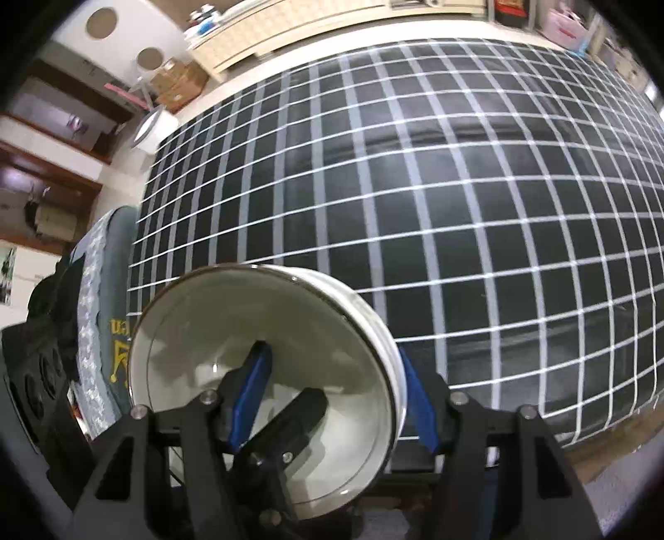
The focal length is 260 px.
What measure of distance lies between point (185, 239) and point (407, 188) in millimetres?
316

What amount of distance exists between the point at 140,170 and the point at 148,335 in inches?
78.25

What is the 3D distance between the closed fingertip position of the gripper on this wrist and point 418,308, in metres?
0.116

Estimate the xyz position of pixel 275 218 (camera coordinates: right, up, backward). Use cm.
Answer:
(-6.8, 7.3, -28.2)

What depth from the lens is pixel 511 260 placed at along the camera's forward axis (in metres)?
0.193

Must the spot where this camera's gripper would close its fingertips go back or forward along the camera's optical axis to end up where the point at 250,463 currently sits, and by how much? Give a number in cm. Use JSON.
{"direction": "back", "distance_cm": 6.0}

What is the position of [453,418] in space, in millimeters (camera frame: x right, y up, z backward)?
(39, -44, -68)

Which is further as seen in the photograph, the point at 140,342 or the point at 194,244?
the point at 194,244

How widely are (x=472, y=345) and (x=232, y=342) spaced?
191 mm

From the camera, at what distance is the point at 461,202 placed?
0.709 feet

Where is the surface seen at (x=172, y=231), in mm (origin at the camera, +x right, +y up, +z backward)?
(-265, 84, -352)

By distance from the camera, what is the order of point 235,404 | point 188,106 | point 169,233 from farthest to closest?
point 188,106
point 169,233
point 235,404

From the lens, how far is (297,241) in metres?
0.268

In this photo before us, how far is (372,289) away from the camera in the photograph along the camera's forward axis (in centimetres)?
23.3

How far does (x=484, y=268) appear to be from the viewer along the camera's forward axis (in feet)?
0.660

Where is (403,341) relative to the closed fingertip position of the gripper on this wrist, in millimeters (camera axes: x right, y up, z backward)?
(61, -17, -88)

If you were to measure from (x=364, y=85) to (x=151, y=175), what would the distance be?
1.565 ft

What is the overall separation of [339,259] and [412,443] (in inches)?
7.62

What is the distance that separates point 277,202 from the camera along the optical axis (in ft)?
0.933

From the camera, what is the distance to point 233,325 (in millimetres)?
125

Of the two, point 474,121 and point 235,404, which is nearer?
point 235,404

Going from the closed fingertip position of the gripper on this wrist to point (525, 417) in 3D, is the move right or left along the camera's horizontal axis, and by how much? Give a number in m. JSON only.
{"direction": "right", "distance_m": 0.062}

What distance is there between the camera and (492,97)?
0.697 feet

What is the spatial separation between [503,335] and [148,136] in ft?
5.874

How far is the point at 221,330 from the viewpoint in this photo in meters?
0.125

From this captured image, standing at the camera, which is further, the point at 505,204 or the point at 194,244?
the point at 194,244

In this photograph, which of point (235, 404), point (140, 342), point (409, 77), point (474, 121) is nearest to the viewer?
point (235, 404)
